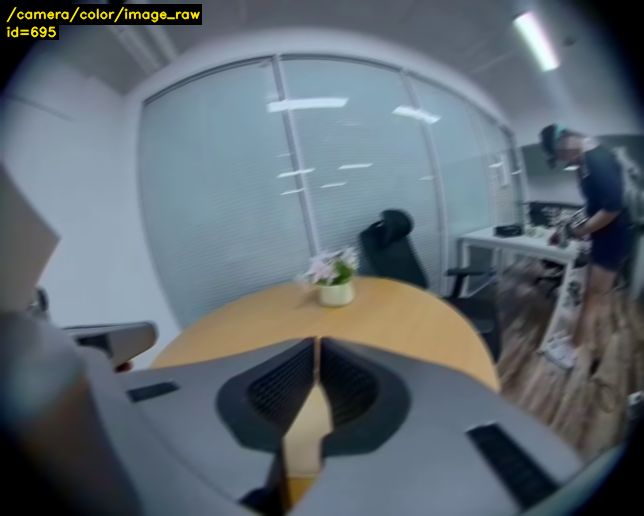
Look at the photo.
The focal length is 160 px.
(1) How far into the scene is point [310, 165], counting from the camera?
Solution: 833 mm
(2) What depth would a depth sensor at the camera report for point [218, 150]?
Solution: 709 mm
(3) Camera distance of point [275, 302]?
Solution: 658 mm
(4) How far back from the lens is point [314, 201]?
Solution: 876 mm
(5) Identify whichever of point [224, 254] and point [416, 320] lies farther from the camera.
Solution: Point [224, 254]
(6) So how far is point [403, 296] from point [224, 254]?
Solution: 923 mm
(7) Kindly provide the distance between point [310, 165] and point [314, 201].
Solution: 217 mm
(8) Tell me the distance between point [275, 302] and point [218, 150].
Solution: 915 mm
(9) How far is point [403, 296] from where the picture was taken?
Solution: 497 mm
